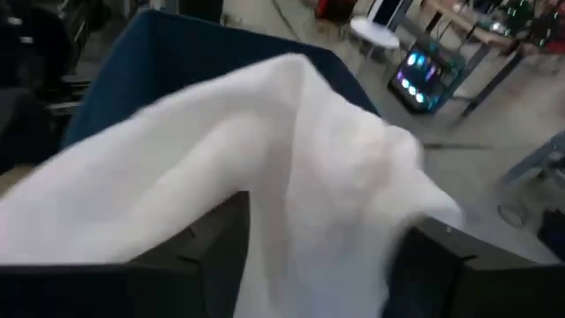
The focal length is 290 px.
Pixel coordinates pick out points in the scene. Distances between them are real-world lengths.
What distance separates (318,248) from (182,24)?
340mm

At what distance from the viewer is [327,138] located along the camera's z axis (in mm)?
105

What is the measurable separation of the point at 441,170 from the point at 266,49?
87.10 inches

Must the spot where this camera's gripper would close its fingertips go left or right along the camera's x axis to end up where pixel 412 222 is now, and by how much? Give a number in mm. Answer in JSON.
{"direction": "right", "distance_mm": 25}

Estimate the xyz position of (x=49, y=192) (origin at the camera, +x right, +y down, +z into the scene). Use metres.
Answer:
(-0.073, 0.011, 0.090)

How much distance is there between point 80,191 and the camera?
0.091 m

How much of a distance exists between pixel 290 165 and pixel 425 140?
8.697 ft

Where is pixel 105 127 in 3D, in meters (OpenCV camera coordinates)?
(-0.147, -0.025, 0.237)

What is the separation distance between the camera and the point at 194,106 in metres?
0.109

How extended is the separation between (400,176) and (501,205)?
2570 millimetres

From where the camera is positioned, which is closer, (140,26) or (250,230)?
(250,230)

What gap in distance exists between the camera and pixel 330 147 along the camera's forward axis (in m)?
0.102

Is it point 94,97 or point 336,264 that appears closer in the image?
point 336,264

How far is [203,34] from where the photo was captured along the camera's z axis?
0.358m

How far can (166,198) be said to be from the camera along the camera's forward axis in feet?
0.296

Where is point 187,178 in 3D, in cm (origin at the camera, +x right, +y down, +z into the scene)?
(-3.1, 0.7, 9.3)

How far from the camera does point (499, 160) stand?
252.0 cm

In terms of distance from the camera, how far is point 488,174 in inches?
91.89

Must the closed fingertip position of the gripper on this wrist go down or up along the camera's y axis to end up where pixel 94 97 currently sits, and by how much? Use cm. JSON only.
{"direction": "up", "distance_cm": 6.5}

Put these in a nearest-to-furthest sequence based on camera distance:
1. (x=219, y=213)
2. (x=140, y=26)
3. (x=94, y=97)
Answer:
(x=219, y=213), (x=94, y=97), (x=140, y=26)

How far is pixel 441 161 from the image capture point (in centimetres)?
229.9

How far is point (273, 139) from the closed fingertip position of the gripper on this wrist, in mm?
30

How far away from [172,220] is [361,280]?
6.4 cm

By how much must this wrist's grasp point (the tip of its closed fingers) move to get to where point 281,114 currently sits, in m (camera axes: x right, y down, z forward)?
(-0.011, -0.036, 0.004)

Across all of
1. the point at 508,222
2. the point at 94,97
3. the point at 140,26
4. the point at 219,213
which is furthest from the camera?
the point at 508,222

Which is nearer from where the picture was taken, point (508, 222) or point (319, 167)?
point (319, 167)
